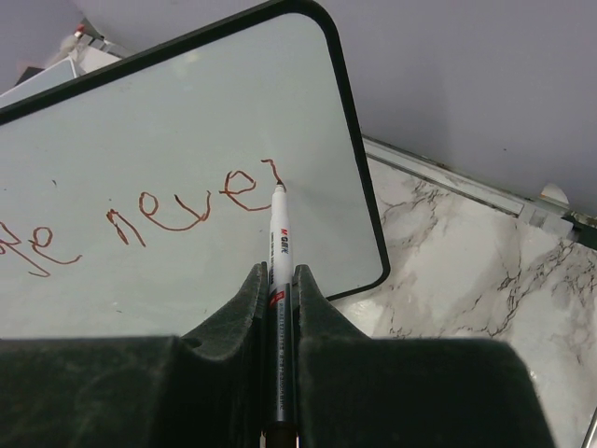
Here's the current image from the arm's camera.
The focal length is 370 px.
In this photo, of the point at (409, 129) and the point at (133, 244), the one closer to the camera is the point at (133, 244).
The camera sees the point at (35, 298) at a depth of 0.247 m.
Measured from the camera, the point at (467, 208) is 0.312 m away.
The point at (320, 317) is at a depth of 0.092 m.
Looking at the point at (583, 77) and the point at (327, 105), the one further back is the point at (583, 77).
